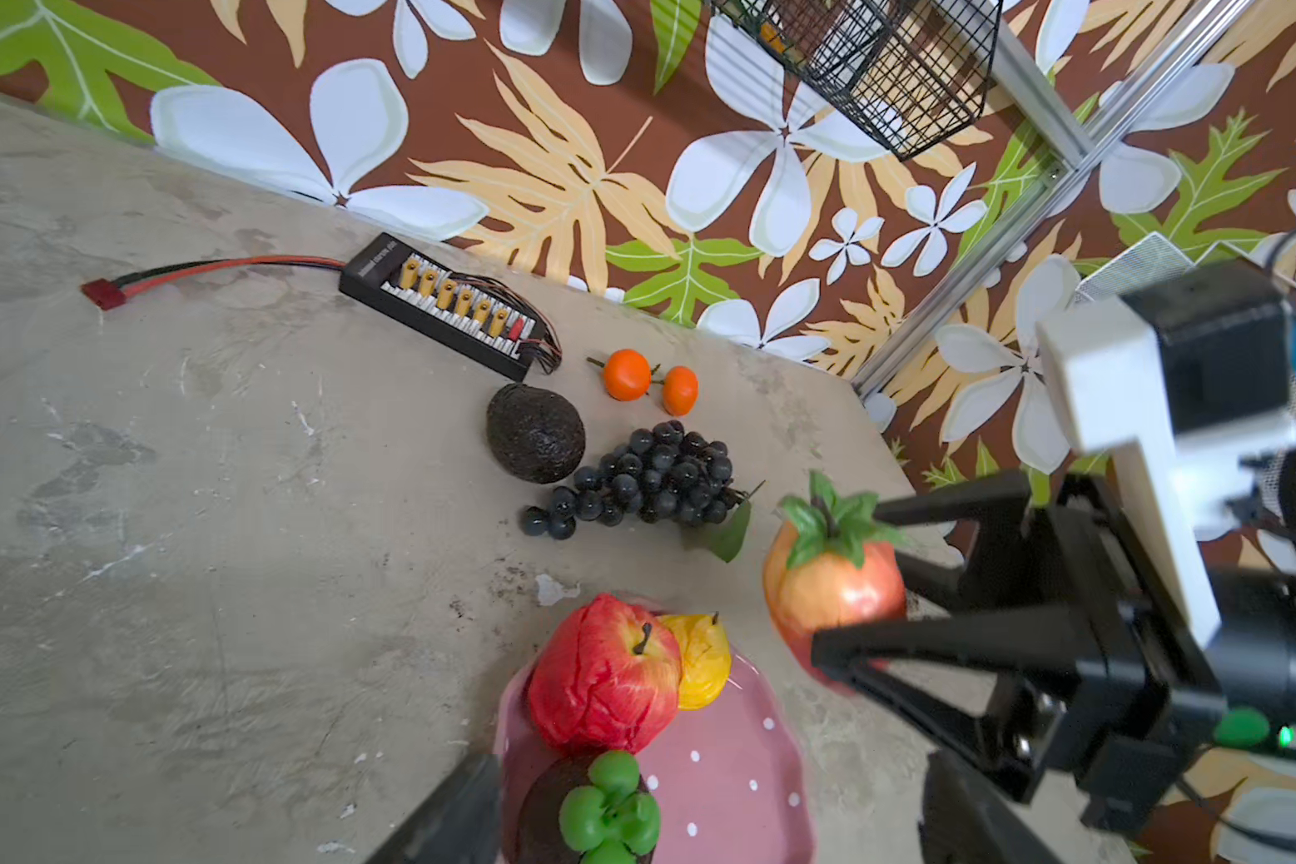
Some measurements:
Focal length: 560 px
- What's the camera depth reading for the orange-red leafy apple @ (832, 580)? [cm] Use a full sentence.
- The camera is separated from the orange-red leafy apple @ (832, 580) by 18.9 cm.
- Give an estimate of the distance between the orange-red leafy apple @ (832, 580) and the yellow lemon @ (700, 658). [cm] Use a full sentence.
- Measured point to point, the orange-red leafy apple @ (832, 580) and the yellow lemon are 15.1 cm apart.
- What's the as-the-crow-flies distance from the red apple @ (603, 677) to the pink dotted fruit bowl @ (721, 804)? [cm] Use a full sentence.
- A string stretched from the red apple @ (603, 677) to the pink dotted fruit bowl would measure 12.6 cm.
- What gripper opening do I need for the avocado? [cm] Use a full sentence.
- The real-world width of the avocado is close to 6.5 cm.
